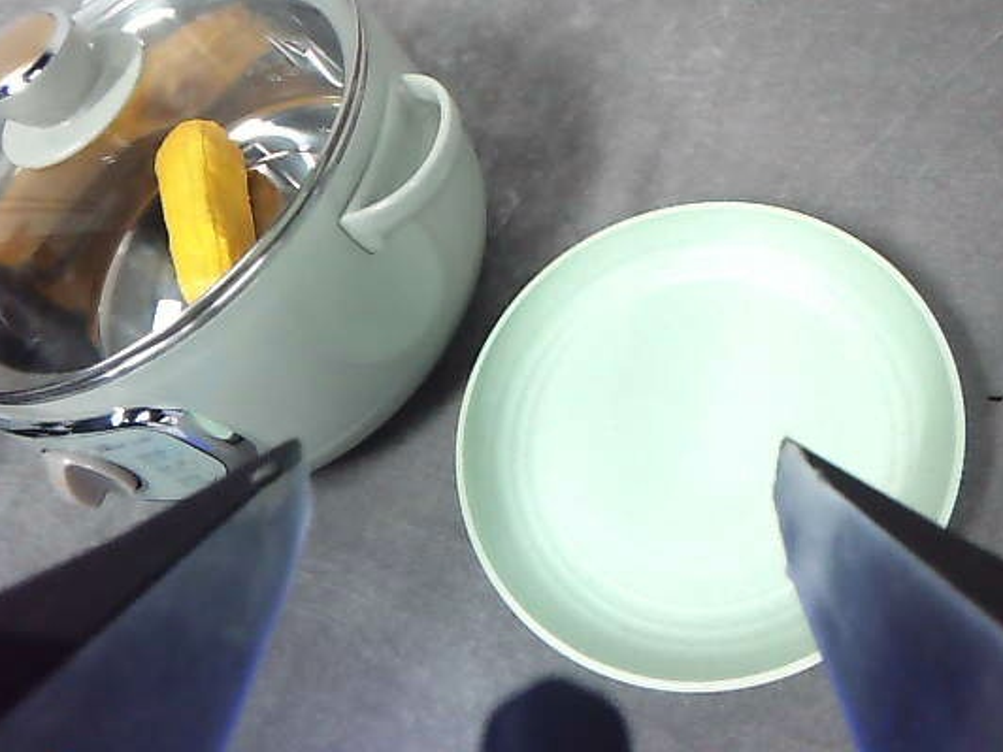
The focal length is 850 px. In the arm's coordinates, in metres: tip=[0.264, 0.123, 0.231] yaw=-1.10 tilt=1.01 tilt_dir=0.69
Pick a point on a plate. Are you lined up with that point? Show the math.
Plate: pixel (707, 441)
Where the gripper would land if it went straight down: (725, 689)
Gap right in the image ≈ 0.003 m
Gap up in the image ≈ 0.096 m
Image right, in the arm's axes = (cos(yaw), sin(yaw)) = (cos(-1.10), sin(-1.10)) = (0.454, -0.891)
Image up, in the arm's axes = (-sin(yaw), cos(yaw)) = (0.891, 0.454)
Move = gap right × image right + gap up × image up = 0.003 × (0.454, -0.891) + 0.096 × (0.891, 0.454) = (0.087, 0.041) m
New position = tip + move = (0.264, 0.123) + (0.087, 0.041) = (0.351, 0.164) m
Length of the move = √(0.087² + 0.041²) = 0.096 m
Lined up (within 0.02 m)? 0.096 ≥ 0.02, so no
